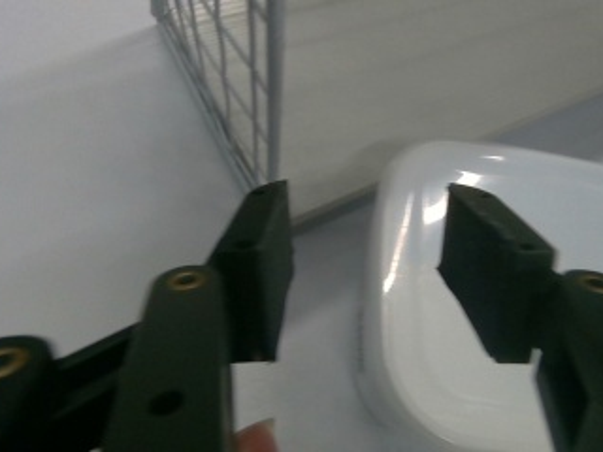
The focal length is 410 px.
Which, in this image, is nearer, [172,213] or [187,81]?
[172,213]

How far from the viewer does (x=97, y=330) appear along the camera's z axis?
0.18 metres

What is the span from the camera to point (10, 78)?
232 millimetres

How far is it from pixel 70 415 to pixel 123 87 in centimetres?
21.0

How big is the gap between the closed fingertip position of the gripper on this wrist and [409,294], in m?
0.10

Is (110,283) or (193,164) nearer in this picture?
(110,283)

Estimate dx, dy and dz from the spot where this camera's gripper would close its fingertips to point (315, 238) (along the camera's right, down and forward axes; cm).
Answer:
(-0.8, 1.1, 9.9)

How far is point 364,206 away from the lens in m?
0.22

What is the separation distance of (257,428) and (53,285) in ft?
0.35

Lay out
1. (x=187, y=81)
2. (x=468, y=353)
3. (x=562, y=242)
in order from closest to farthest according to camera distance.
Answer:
(x=468, y=353) < (x=562, y=242) < (x=187, y=81)

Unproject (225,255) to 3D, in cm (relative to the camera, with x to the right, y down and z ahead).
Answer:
(-1.4, 0.6, 8.0)

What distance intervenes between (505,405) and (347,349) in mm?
77

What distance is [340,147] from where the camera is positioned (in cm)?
21.9

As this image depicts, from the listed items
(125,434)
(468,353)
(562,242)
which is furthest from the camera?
(562,242)

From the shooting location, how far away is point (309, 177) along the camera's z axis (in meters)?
0.21

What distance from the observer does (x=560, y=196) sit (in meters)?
0.23

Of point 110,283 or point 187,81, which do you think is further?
point 187,81

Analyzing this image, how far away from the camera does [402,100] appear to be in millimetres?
237

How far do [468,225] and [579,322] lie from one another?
0.115 ft

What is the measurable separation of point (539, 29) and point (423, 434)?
0.28 meters

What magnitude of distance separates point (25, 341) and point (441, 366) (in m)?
0.17

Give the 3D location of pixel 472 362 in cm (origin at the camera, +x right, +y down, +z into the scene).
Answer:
(8.0, 6.4, 18.4)

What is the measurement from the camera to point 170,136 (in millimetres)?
225

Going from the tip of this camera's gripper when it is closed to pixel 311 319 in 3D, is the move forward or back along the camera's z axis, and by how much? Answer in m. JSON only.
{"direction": "forward", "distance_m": 0.082}

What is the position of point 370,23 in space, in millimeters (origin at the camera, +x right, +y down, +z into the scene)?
(45, -132, 263)

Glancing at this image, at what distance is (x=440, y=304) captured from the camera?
19.5cm

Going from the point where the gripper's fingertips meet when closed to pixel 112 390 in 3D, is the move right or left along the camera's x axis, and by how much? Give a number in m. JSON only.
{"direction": "left", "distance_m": 0.046}
